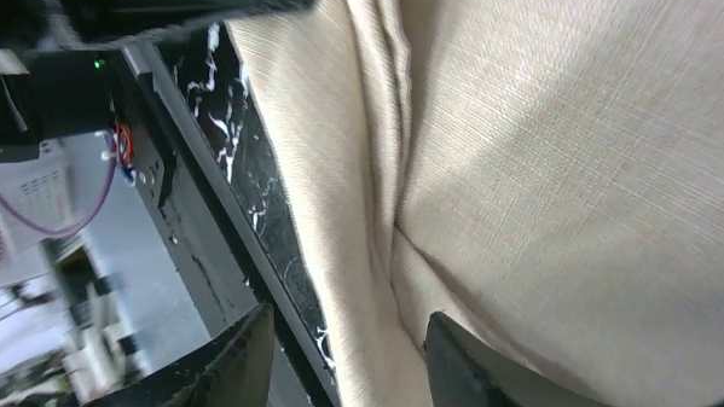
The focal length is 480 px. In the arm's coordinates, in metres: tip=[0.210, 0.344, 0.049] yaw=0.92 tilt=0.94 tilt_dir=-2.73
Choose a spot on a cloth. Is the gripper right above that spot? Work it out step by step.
Cloth: pixel (503, 138)
Going straight down, the gripper lands at: (435, 277)
Error right in the picture ~ 0.020 m
Error up in the picture ~ 0.054 m
Picture right, in the arm's axes = (cos(yaw), sin(yaw)) = (cos(0.92), sin(0.92)) = (0.606, 0.796)
Picture up, in the arm's axes = (-sin(yaw), cos(yaw)) = (-0.796, 0.606)
Move = error right * picture right + error up * picture up = 0.020 * (0.606, 0.796) + 0.054 * (-0.796, 0.606) = (-0.031, 0.049) m
Target = tip + move = (0.210, 0.344) + (-0.031, 0.049) = (0.179, 0.393) m
Distance to move = sqrt((-0.031)**2 + 0.049**2) = 0.058 m
Lined up (within 0.02 m)? 0.058 >= 0.02, so no
